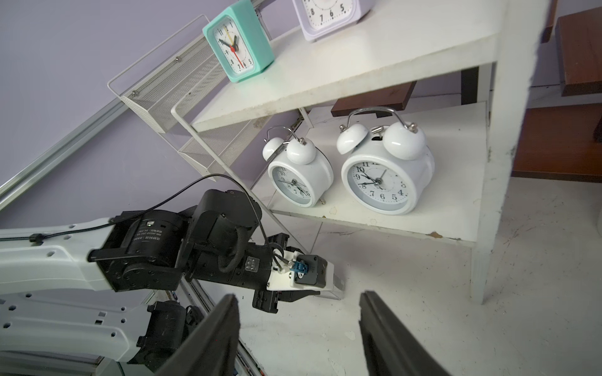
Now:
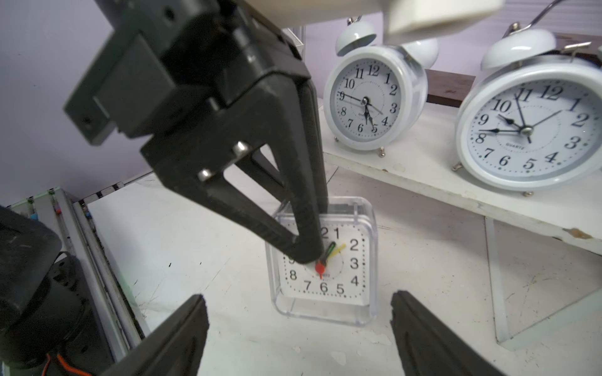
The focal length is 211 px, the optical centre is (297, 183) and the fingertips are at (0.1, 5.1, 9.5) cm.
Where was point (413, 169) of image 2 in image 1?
[341, 210]
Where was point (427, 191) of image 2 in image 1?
[350, 224]
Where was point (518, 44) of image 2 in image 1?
[347, 139]
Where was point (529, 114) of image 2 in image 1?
[374, 172]
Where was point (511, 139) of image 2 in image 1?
[377, 185]
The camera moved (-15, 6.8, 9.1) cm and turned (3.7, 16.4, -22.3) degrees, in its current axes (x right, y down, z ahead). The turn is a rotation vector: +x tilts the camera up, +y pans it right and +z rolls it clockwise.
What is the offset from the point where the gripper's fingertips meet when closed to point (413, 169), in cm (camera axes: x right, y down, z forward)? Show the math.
Match in image 1: (341, 210)
Lens distortion: small
Without the rotation = (341, 210) rotated by (-3.7, -16.4, 22.3) degrees = (265, 226)
Shift in x = 265 − 413 = -148 px
Pixels from centre = 265 − 297 = -32 px
Depth = (focal length × move right − pixels from centre × move ahead) / shift = (211 × (-15) − (-32) × 9.1) / (-148) = (-3165 − (-291.2)) / (-148) = -2873.8 / (-148) = 19.4 cm
Right of the camera = (x − centre x) × depth / focal length = (413 − 297) × 19.4 / 211 = 10.7 cm
Down from the camera = (y − centre y) × depth / focal length = (169 − 183) × 19.4 / 211 = -1.3 cm
Offset = (right, down, depth) − fingertips = (10.7, -1.3, 19.4) − (0.1, 5.1, 9.5) = (10.6, -6.4, 9.9) cm
Between the fingers? no
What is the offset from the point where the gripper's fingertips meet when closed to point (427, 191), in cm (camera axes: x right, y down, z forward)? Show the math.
Match in image 1: (350, 224)
Lens distortion: small
Without the rotation = (350, 224) rotated by (-3.7, -16.4, 22.3) degrees = (268, 243)
Shift in x = 268 − 427 = -159 px
Pixels from centre = 268 − 297 = -29 px
Depth = (focal length × move right − pixels from centre × move ahead) / shift = (211 × (-15) − (-29) × 9.1) / (-159) = (-3165 − (-263.9)) / (-159) = -2901.1 / (-159) = 18.2 cm
Right of the camera = (x − centre x) × depth / focal length = (427 − 297) × 18.2 / 211 = 11.2 cm
Down from the camera = (y − centre y) × depth / focal length = (191 − 183) × 18.2 / 211 = 0.7 cm
Offset = (right, down, depth) − fingertips = (11.2, 0.7, 18.2) − (0.1, 5.1, 9.5) = (11.1, -4.4, 8.7) cm
Between the fingers? no
